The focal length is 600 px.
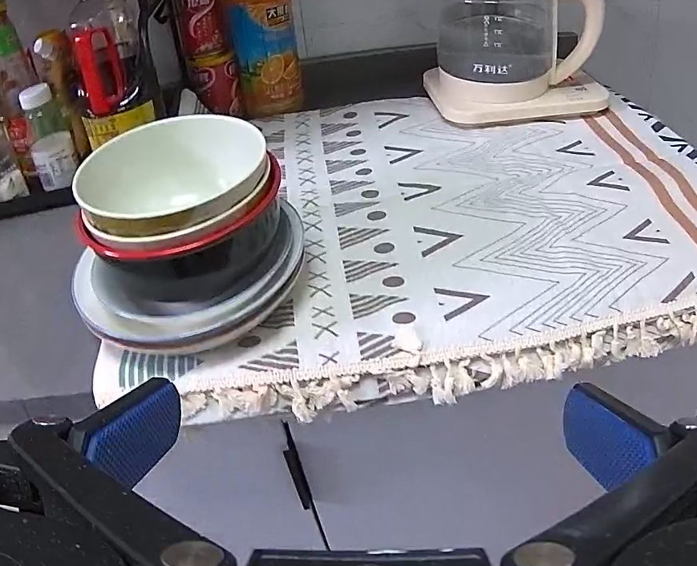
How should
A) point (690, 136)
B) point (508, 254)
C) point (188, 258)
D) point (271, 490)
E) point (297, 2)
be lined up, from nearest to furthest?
1. point (188, 258)
2. point (508, 254)
3. point (271, 490)
4. point (297, 2)
5. point (690, 136)

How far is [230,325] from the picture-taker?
41.6cm

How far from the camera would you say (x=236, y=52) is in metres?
0.707

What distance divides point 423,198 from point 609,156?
22.4 centimetres

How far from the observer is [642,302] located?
0.443 meters

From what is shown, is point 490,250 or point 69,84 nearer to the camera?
point 490,250

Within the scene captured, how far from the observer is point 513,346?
43.6 centimetres

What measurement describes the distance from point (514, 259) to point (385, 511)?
31.9 centimetres

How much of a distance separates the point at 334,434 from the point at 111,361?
7.98 inches

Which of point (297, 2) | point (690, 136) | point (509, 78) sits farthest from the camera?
point (690, 136)

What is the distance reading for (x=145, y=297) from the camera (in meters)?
0.413

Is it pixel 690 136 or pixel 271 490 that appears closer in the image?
pixel 271 490

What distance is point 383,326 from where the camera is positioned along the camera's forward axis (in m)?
0.450

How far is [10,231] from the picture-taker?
0.627 metres

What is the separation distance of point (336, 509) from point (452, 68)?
0.519m

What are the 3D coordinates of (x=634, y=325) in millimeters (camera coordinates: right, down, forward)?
(230, 37, 444)

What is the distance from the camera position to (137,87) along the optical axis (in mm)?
596

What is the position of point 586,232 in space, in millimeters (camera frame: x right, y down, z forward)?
(214, -43, 508)

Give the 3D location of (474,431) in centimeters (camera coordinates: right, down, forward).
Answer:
(11.7, 14.1, 54.4)

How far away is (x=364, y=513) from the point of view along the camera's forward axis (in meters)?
0.624

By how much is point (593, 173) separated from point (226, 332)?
0.399m

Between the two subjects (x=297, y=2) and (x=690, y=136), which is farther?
(x=690, y=136)

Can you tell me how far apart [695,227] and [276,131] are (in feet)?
1.613
